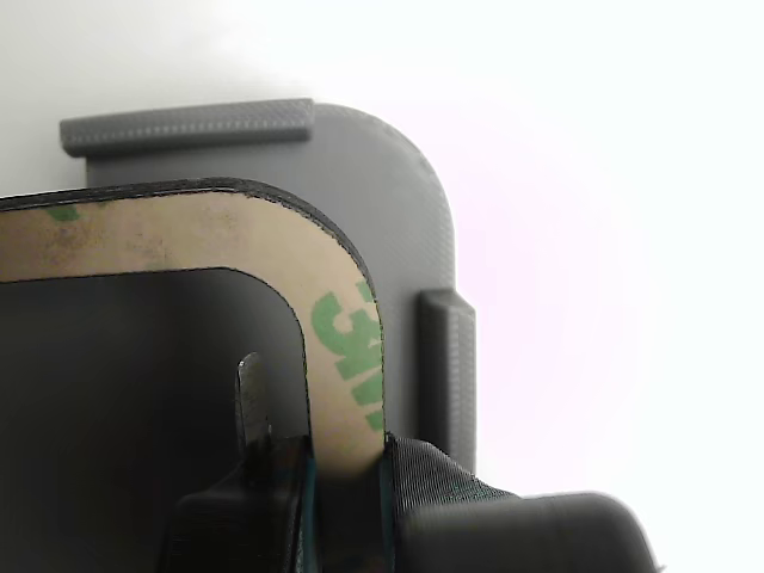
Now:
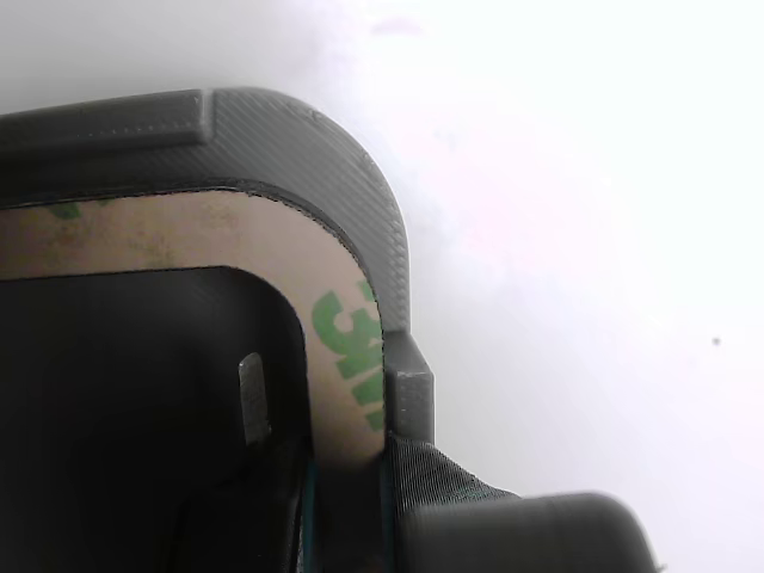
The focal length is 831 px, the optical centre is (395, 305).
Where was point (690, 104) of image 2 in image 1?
[676, 126]
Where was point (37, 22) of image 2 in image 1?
[145, 47]
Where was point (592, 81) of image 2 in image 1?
[595, 108]
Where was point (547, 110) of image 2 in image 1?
[559, 131]
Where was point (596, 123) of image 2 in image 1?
[598, 142]
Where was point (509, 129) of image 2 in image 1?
[528, 146]
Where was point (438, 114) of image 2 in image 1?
[473, 133]
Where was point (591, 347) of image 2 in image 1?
[597, 326]
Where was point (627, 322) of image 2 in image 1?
[626, 306]
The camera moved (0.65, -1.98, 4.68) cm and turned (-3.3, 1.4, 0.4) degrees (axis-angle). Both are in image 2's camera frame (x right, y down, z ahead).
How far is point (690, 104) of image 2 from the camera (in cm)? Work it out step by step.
In image 1: (676, 126)
Lens distortion: too large to triangulate
Depth by eye: about 19.7 cm
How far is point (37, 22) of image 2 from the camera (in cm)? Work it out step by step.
In image 1: (145, 47)
Lens distortion: too large to triangulate
Depth by eye: about 16.8 cm
